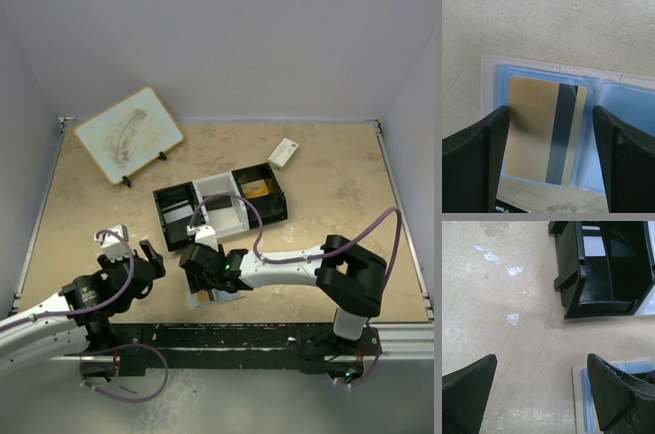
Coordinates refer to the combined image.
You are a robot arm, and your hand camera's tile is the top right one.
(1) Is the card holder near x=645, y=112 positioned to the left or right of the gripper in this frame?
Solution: Going by the photo, right.
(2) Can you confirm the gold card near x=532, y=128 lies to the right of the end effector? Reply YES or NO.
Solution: NO
